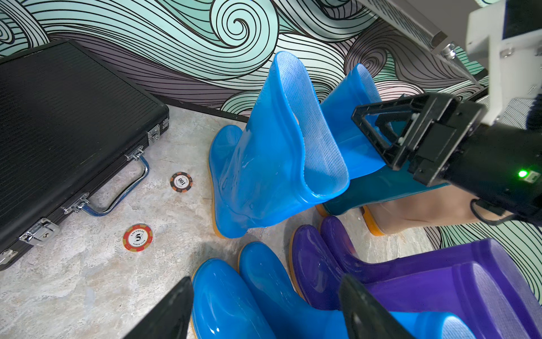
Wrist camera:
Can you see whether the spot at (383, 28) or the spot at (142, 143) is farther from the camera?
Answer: The spot at (383, 28)
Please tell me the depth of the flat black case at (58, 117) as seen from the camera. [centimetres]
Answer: 27.8cm
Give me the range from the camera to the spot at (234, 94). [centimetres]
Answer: 49.5cm
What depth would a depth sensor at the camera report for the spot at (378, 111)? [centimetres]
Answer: 20.3cm
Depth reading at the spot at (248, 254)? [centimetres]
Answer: 33.5cm
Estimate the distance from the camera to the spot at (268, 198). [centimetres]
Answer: 20.2cm
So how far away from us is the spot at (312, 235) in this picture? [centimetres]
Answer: 39.4cm
